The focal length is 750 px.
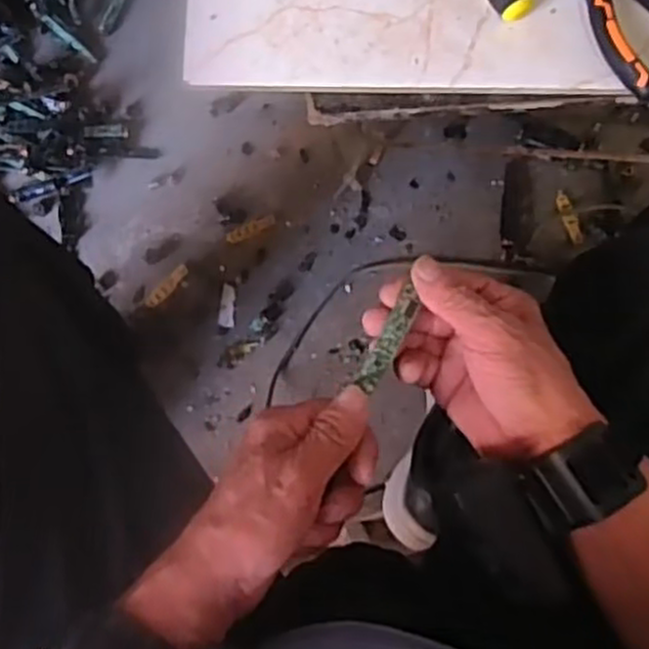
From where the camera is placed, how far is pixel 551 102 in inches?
17.37

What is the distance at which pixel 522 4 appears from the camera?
0.412 m

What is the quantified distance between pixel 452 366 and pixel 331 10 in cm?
21.9

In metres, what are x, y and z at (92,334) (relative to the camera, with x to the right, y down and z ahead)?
(-0.133, 0.003, 0.429)

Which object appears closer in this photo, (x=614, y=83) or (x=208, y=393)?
(x=614, y=83)

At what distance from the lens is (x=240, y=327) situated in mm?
832

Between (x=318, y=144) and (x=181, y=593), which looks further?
(x=318, y=144)

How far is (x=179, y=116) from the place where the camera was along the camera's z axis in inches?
33.50

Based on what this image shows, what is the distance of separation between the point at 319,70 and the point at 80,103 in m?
0.516

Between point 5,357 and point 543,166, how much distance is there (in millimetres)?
672

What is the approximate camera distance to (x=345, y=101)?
430 millimetres

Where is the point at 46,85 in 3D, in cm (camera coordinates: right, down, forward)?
(-32.2, -27.5, 81.0)

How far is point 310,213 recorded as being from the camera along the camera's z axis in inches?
33.60

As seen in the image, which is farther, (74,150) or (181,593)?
(74,150)

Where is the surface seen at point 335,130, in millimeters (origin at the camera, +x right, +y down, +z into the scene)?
(12, -231, 859)

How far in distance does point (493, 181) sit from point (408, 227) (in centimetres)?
11.4

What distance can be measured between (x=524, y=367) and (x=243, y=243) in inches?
19.58

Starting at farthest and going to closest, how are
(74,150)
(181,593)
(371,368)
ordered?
1. (74,150)
2. (371,368)
3. (181,593)

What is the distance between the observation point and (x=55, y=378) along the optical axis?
395 millimetres

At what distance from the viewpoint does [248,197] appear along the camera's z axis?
2.786 ft

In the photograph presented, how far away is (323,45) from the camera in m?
0.421

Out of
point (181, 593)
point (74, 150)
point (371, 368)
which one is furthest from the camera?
point (74, 150)

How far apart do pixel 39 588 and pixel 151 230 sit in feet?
1.716
